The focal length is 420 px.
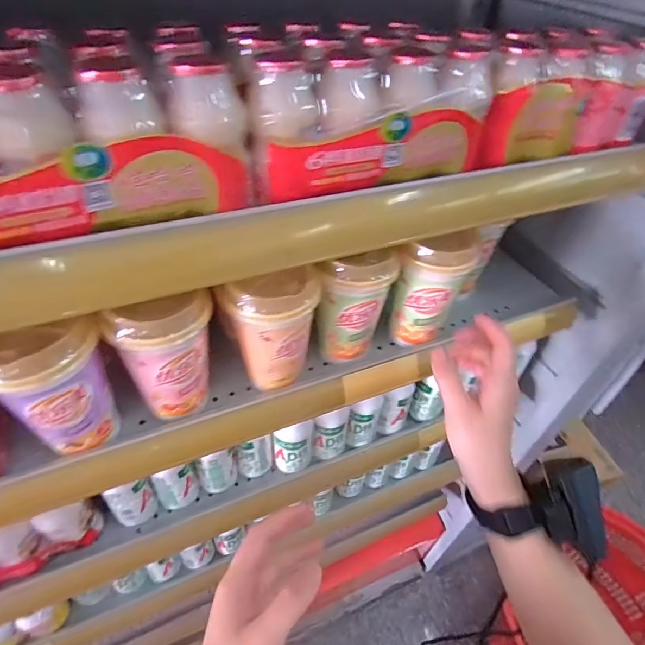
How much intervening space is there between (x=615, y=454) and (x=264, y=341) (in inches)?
76.48

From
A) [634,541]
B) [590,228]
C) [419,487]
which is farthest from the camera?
[634,541]

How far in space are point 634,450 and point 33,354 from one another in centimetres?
209.1

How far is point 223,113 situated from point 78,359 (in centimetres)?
19.6

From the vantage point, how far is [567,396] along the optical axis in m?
0.644

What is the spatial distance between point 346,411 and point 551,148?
0.356 meters

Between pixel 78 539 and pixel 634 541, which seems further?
pixel 634 541

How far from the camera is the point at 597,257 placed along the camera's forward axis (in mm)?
556

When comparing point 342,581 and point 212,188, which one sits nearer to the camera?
point 212,188

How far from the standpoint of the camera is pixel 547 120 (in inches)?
12.85

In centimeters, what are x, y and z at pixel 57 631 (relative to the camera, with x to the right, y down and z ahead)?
(-36.6, 42.6, 58.5)

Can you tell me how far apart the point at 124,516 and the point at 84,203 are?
397 mm

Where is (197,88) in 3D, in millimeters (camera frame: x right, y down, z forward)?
(-66, -124, 225)

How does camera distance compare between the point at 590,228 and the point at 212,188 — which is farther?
the point at 590,228

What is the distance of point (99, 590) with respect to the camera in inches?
24.89

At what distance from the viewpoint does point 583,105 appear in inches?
12.86

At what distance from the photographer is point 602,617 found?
331mm

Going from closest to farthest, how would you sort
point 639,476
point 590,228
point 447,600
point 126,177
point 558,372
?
1. point 126,177
2. point 590,228
3. point 558,372
4. point 447,600
5. point 639,476

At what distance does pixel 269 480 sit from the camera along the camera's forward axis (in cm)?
57.5

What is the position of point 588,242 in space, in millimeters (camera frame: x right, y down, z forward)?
(353, -106, 562)

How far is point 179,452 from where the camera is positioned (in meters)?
0.427

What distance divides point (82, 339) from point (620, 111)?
458 millimetres

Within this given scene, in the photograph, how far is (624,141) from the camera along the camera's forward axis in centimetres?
36.6
